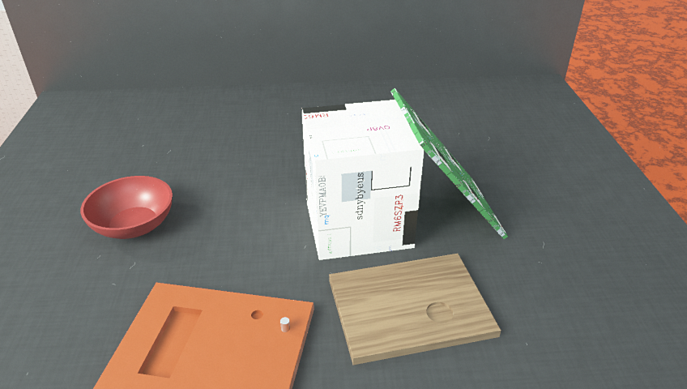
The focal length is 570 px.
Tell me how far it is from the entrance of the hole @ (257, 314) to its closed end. about 0.4 centimetres
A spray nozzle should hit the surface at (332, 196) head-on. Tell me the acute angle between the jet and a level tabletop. about 0 degrees
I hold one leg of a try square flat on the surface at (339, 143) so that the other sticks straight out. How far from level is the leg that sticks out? about 90 degrees
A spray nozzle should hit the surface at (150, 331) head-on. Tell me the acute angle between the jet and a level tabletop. about 90 degrees
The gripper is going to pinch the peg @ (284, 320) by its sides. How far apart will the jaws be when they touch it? about 0.8 centimetres
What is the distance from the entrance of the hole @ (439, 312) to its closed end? about 0.3 centimetres
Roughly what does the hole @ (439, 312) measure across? about 2.6 centimetres
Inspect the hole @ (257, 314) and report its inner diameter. about 1.2 centimetres
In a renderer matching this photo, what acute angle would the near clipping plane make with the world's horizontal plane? about 53 degrees
